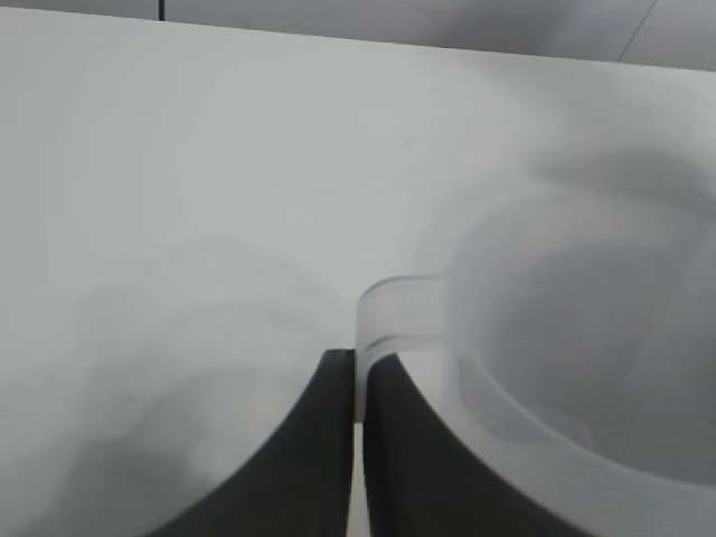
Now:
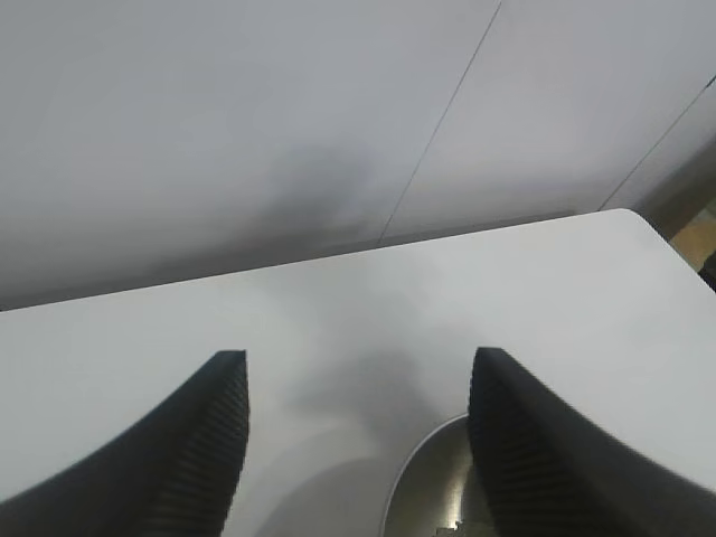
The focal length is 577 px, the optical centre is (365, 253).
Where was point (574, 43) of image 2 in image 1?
out of view
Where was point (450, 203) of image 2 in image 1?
[681, 35]
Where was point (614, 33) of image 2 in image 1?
out of view
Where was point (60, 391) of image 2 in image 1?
[227, 85]
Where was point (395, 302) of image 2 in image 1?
[637, 89]
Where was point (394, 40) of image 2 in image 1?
out of view
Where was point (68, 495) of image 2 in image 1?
on the gripper
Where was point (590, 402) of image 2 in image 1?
out of view
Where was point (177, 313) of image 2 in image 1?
[362, 52]
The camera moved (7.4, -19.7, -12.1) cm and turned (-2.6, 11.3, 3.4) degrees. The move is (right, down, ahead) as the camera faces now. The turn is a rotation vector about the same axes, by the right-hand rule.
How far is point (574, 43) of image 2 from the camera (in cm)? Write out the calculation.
Same point in image 1: out of view, so can't triangulate
Depth ≈ 61.2 cm
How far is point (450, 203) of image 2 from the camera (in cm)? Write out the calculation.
Same point in image 1: (681, 35)
Lens distortion: small
With the camera's turn undone = (681, 35) rotated by (2.6, -11.3, -3.4) degrees = (537, 9)
Disparity in y = 9 - 203 = -194 px
Pixels from centre = 9 - 253 = -244 px
Depth = (focal length × move down - pixels from centre × move ahead) / disparity = (577 × (-19.7) - (-244) × (-12.1)) / (-194) = (-11366.9 - 2952.4) / (-194) = -14319.3 / (-194) = 73.8 cm
